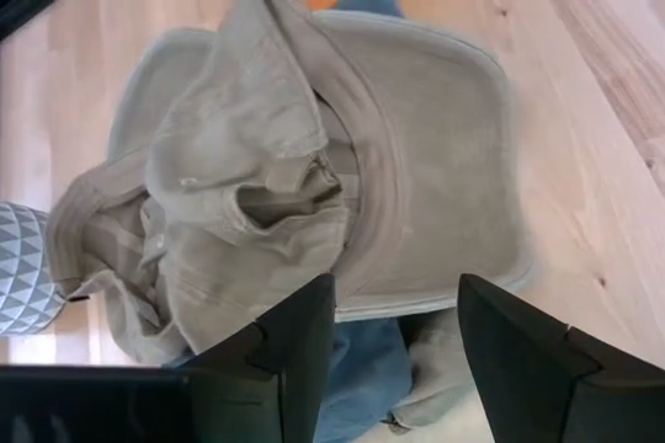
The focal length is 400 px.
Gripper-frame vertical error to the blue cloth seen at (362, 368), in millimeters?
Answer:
down: 103
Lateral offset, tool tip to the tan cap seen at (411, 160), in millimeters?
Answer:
right: 24
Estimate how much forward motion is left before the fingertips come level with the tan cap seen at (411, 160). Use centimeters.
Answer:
14.2
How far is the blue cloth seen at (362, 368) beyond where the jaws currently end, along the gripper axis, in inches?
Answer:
3.7
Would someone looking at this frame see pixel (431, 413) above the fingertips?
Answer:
no
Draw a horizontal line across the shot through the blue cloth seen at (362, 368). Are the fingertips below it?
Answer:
no
